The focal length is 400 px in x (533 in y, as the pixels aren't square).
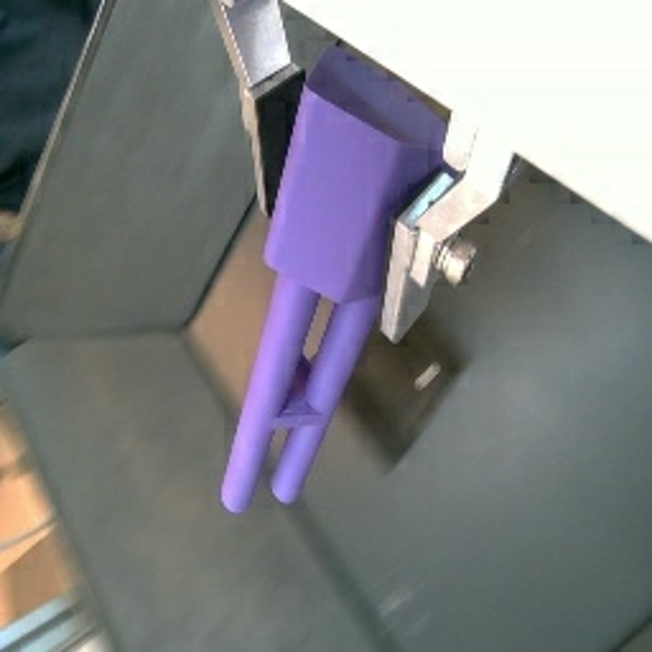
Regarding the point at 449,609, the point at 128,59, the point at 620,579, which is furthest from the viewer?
the point at 128,59

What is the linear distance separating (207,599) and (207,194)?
13.51 inches

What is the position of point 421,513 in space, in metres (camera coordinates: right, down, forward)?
(0.106, 0.144, 0.407)

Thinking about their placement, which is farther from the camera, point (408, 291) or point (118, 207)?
point (118, 207)

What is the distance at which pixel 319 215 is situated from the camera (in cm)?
13.7

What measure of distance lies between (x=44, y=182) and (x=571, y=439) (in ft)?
1.93

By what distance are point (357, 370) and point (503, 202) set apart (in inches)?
7.50

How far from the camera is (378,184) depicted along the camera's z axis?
12.9cm

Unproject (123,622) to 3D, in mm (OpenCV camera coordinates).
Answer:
(-196, 224, 395)

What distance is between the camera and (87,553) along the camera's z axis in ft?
1.37

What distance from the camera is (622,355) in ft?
1.10

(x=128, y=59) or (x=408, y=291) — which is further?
(x=128, y=59)

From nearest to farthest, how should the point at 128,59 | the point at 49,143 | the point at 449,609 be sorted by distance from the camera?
the point at 449,609 → the point at 128,59 → the point at 49,143

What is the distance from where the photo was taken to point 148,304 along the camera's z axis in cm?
52.2

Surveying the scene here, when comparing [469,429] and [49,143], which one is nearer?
[469,429]

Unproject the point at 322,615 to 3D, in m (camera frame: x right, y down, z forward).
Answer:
(0.004, 0.230, 0.419)

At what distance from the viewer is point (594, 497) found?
34.3 cm

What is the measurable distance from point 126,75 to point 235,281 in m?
0.21

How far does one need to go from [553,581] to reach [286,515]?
270 millimetres

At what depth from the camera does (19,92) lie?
0.65m

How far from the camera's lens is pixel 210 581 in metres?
0.42

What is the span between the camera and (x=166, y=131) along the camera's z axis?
0.45 metres

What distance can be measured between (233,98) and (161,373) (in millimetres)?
272
